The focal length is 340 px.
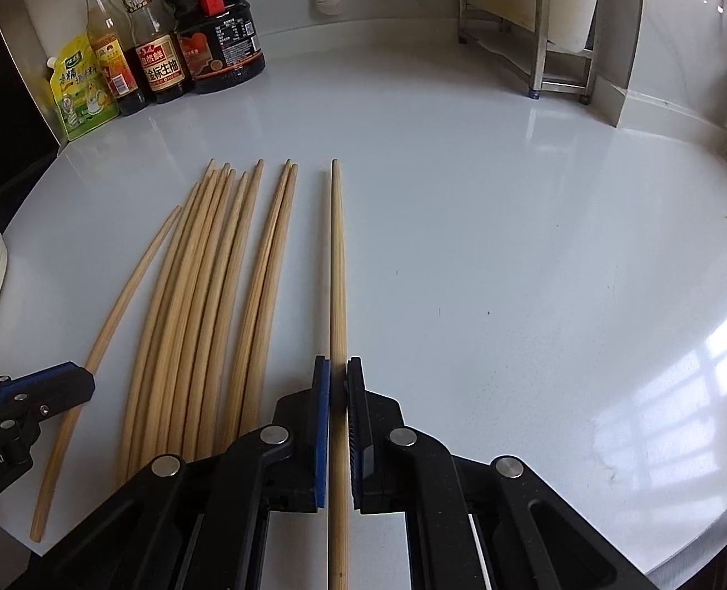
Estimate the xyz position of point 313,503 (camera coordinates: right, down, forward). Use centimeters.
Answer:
(-1.0, 4.6, 6.4)

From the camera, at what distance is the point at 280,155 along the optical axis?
0.234m

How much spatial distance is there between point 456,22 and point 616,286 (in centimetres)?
44.8

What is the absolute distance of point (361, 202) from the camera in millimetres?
196

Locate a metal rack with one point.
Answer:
(527, 13)

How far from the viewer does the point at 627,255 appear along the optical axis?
0.525 ft

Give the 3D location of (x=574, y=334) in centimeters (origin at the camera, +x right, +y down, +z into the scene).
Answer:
(9.9, 1.9, 13.8)

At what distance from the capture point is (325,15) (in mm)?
358

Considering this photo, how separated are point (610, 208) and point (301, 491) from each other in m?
0.238

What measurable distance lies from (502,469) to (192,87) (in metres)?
0.520

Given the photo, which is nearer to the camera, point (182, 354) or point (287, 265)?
point (182, 354)

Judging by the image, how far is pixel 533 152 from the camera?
0.715 feet

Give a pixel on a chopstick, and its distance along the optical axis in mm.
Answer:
(133, 285), 173 mm

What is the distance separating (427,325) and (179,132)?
1.047 feet

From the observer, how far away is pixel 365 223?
0.185 meters

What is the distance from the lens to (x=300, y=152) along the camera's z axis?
0.768 ft

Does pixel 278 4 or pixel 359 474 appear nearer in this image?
pixel 359 474

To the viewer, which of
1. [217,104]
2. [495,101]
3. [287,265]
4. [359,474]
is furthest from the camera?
[217,104]

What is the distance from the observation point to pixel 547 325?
14.2 cm
